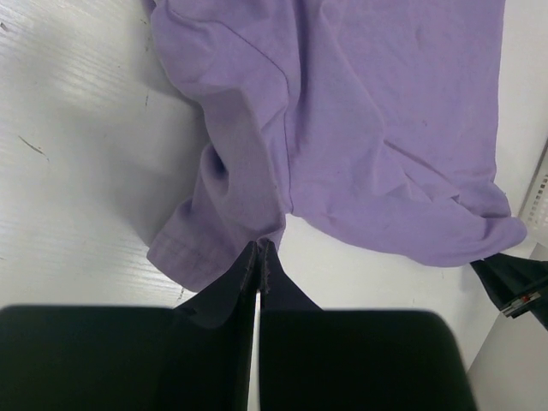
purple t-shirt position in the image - [368, 112]
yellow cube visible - No
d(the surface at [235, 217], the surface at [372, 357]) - 155 millimetres
